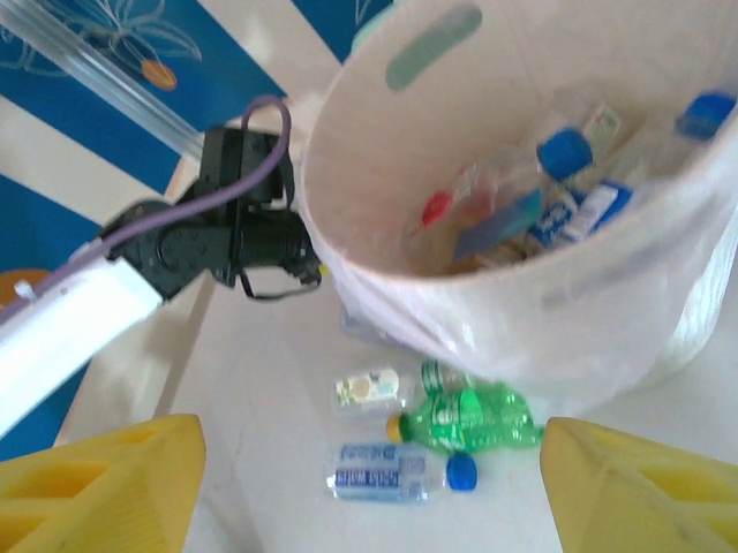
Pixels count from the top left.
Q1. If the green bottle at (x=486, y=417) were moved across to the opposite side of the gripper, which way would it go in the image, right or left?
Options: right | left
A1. left

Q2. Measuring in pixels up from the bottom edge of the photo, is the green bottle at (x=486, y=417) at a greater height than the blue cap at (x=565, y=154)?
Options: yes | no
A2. no

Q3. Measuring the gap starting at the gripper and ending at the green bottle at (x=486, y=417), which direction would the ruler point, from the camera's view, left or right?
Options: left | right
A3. right

